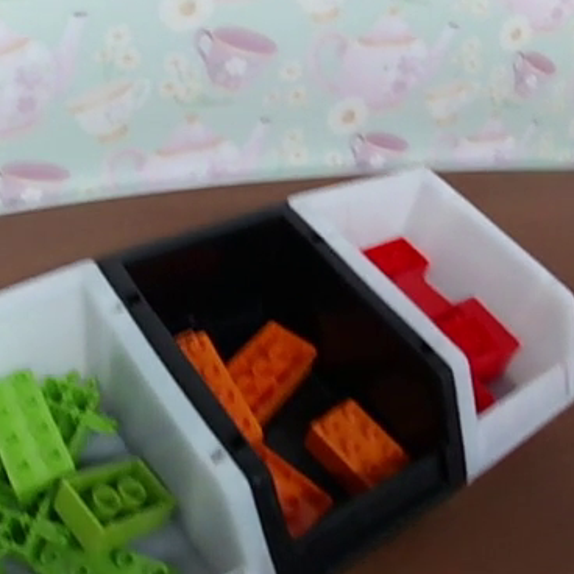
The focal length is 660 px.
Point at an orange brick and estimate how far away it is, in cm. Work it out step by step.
Pixel: (348, 443)
Edge pixels: (330, 472), (378, 424)
Size in pixels = √((378 − 330)² + (472 − 424)²) = 68 px
True size ≈ 3.6 cm
Depth = focal length × true size ÷ size in pixels = 660 × 3.6 ÷ 68 = 34.9 cm
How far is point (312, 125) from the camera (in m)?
0.533
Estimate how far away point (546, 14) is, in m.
0.534
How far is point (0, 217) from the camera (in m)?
0.419
